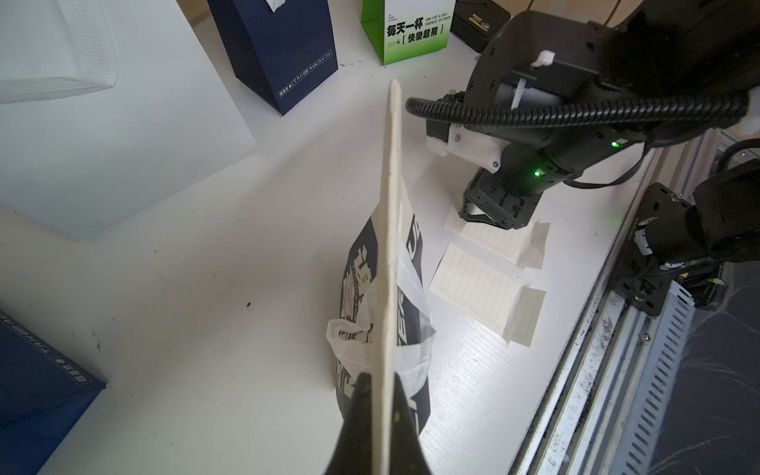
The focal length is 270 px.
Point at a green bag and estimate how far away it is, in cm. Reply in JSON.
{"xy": [407, 27], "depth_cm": 39.6}
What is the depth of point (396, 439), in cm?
6.4
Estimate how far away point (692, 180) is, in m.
0.432
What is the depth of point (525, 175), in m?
0.253
